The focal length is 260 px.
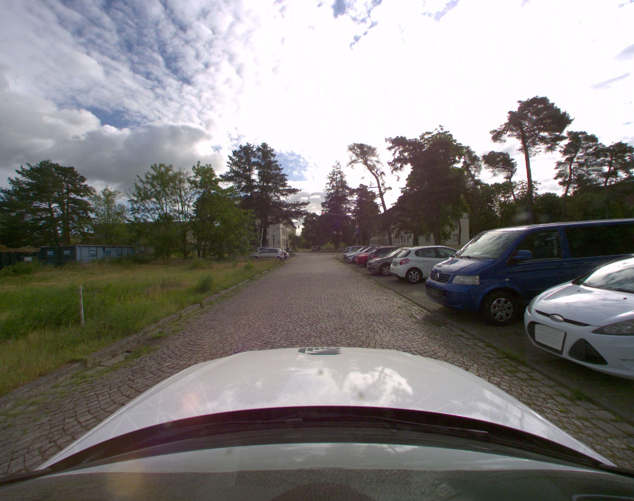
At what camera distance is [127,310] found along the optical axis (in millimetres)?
5458

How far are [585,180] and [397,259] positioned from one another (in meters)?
58.3

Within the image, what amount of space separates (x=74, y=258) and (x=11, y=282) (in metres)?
7.77

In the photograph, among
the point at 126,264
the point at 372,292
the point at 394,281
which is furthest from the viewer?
the point at 126,264

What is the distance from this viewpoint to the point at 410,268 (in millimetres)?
10519

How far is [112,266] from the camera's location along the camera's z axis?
783 inches

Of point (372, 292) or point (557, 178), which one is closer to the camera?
point (372, 292)

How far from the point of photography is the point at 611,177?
41.8 m

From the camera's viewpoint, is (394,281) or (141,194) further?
(141,194)

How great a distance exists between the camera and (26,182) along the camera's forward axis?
44.5m

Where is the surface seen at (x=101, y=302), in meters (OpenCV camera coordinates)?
(-4.63, 1.10, 5.52)

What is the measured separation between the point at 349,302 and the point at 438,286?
2.36 meters

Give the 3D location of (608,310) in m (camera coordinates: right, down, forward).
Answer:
(3.30, 0.67, 2.94)

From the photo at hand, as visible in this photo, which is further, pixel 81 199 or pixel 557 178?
pixel 557 178

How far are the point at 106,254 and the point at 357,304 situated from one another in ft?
81.7

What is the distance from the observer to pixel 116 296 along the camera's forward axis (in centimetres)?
720

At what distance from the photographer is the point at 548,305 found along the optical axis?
137 inches

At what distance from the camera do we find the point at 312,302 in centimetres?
699

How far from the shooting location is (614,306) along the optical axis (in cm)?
296

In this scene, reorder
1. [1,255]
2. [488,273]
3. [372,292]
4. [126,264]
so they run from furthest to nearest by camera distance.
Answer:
[1,255]
[126,264]
[372,292]
[488,273]

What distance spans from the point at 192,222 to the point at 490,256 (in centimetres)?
2433

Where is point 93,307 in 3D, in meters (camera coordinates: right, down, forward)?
(-4.57, 1.15, 5.27)

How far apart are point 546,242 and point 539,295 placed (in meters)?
2.56
